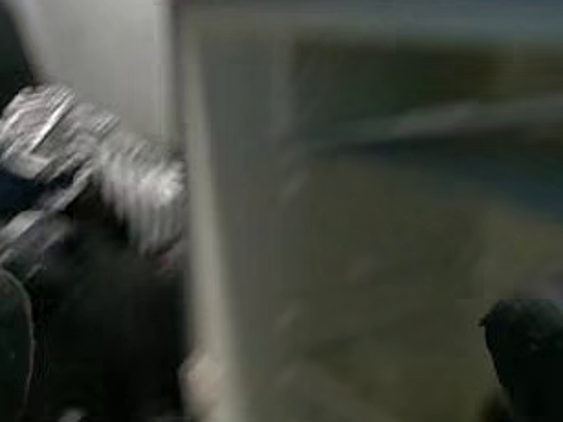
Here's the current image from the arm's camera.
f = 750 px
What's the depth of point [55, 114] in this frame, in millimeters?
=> Maybe 1255 mm.
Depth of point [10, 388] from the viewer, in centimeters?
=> It's about 9.0 cm away.
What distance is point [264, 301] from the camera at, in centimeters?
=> Close to 67.7 cm.
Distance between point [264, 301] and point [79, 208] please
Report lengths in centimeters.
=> The distance is about 60.2 cm.
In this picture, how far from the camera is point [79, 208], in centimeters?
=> Somewhere near 118.5 cm.
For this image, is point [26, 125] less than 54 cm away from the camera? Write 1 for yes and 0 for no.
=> 0
